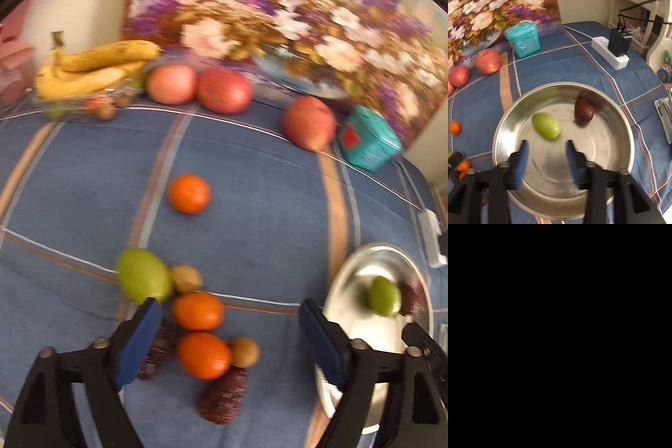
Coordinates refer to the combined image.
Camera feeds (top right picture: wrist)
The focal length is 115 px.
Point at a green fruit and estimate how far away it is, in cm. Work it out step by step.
Position in the image: (546, 126)
Opposite edges: (534, 113), (557, 136)
Size in the image = √((557 - 534)² + (136 - 113)²) = 33 px
Physical size ≈ 5.7 cm
Distance = focal length × physical size / size in the image = 115 × 5.7 / 33 = 19.9 cm
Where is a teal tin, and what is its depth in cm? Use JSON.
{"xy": [523, 39], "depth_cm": 24.1}
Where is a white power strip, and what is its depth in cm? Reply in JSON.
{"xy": [608, 54], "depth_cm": 22.3}
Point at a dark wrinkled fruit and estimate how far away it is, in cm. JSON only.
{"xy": [584, 114], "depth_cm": 17.2}
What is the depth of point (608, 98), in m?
0.171
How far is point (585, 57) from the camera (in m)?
0.254
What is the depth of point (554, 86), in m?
0.199
